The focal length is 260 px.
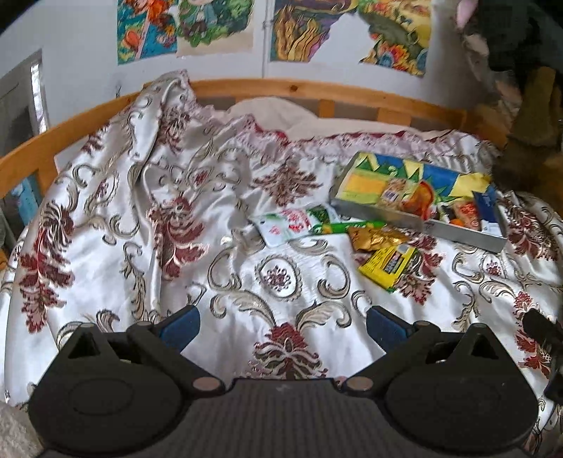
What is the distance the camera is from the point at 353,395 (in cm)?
5.6

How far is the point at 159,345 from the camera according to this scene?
0.08 m

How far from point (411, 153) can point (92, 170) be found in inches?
30.04

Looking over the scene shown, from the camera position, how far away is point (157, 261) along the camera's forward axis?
293mm

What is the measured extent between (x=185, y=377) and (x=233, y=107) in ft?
2.51

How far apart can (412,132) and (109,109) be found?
32.85 inches

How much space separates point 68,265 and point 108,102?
490mm

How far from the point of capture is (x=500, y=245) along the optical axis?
1.159ft

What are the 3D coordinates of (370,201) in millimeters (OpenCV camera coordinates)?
(179, -89, 512)

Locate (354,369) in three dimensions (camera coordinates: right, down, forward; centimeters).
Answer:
(7.5, 13.1, 24.4)

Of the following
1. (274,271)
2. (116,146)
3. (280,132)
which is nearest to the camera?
(274,271)

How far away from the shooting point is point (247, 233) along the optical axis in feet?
1.28

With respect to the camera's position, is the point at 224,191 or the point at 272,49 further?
the point at 272,49

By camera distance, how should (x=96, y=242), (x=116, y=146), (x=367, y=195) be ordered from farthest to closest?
(x=367, y=195)
(x=116, y=146)
(x=96, y=242)

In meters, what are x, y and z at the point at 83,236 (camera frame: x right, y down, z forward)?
(-0.250, -0.010, 0.256)

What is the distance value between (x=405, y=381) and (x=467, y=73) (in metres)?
1.08

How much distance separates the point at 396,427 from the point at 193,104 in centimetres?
76.6

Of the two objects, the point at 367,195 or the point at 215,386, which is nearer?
the point at 215,386

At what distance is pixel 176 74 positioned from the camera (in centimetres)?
57.4

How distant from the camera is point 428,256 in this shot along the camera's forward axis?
1.267ft

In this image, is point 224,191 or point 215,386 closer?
point 215,386

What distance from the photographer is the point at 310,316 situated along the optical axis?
11.59 inches

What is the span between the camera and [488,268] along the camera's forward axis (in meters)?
0.36
